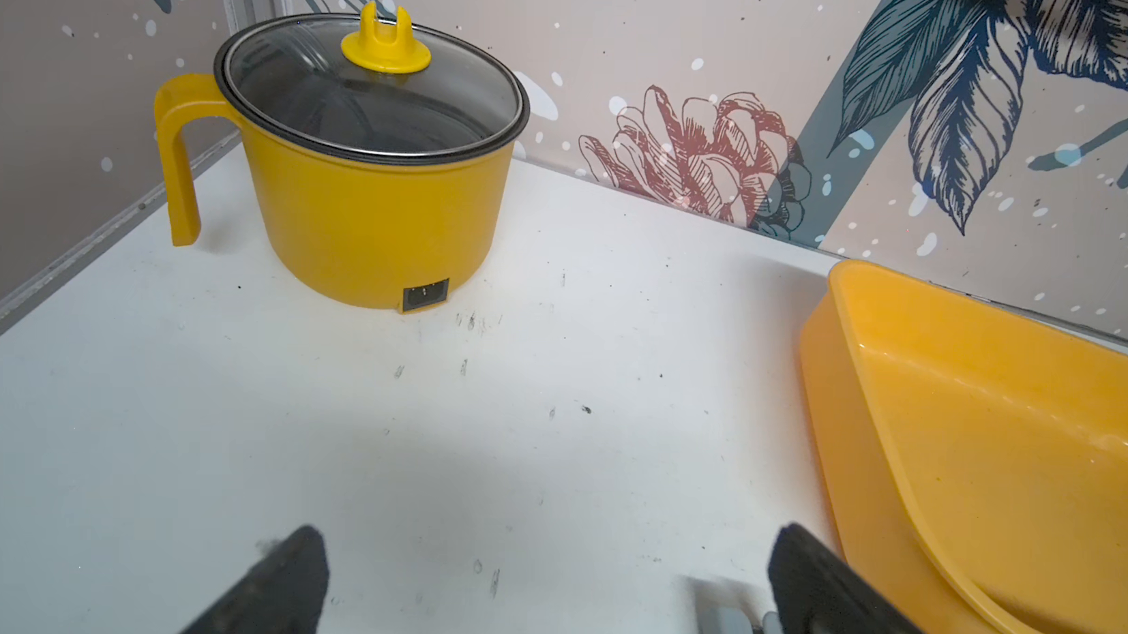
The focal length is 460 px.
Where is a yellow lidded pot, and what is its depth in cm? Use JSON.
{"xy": [376, 204], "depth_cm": 24.5}
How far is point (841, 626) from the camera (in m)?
0.074
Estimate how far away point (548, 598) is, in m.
0.222
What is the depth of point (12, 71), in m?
0.278
